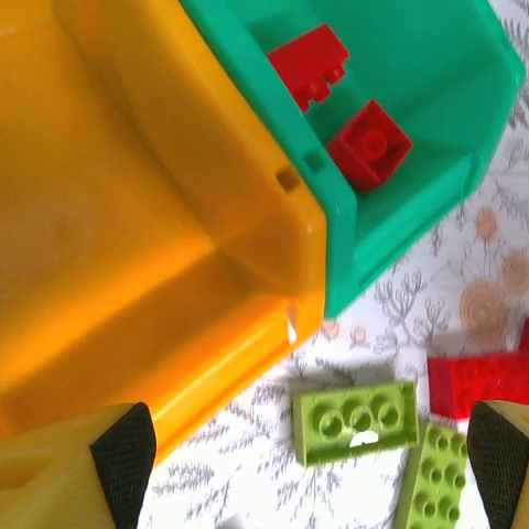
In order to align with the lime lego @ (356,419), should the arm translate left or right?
right
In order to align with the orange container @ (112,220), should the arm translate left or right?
left
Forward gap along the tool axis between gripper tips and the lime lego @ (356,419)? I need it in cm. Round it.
about 9 cm
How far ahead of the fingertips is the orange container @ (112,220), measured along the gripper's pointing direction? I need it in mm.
about 97 mm
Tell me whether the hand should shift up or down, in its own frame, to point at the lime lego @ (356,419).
down
